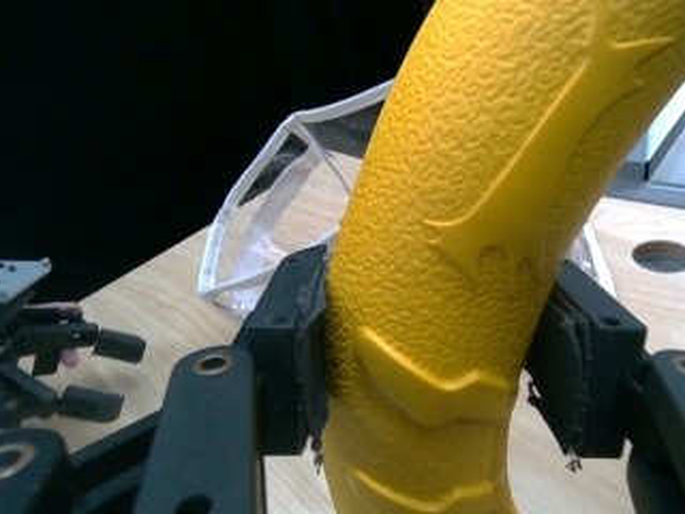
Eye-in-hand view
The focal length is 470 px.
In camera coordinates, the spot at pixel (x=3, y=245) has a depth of 47.6 inches.
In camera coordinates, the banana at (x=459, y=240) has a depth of 2.6 inches.
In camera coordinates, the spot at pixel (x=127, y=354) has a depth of 16.8 inches.
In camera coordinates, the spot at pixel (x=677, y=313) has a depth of 13.4 inches.
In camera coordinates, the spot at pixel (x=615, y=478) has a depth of 10.2 inches.
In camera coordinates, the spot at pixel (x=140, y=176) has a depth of 53.5 inches.
